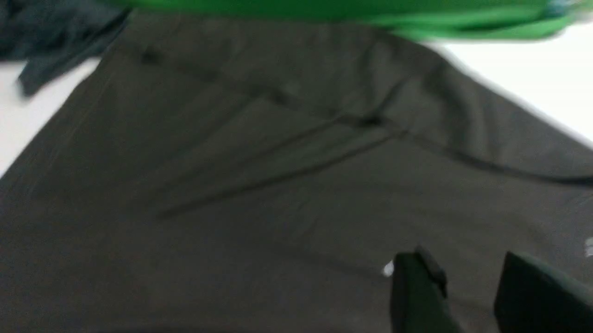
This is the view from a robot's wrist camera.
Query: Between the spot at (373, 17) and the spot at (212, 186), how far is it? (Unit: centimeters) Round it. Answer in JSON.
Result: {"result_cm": 32}
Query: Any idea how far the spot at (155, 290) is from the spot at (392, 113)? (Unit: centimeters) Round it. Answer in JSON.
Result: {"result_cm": 32}
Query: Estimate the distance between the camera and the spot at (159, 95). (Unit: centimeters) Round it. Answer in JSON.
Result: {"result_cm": 55}
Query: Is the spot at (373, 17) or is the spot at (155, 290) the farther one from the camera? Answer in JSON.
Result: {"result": "spot at (373, 17)"}
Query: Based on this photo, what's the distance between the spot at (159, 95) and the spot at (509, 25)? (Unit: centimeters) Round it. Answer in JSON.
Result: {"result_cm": 46}
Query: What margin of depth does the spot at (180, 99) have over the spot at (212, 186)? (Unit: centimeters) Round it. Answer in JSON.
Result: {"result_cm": 9}
